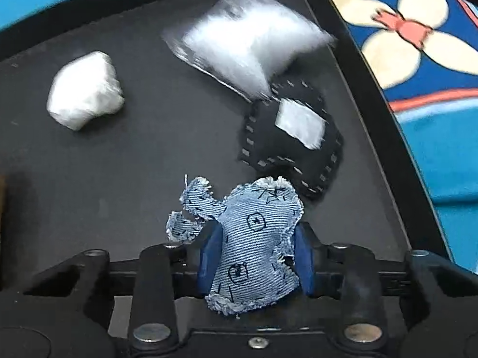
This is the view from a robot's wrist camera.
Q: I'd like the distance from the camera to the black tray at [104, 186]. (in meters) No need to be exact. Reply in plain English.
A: Looks like 0.19 m.
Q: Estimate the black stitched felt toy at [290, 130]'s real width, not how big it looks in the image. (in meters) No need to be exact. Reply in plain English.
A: Around 0.05 m, I'd say.
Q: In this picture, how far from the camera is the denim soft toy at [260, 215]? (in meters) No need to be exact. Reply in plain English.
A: It's about 0.13 m away.
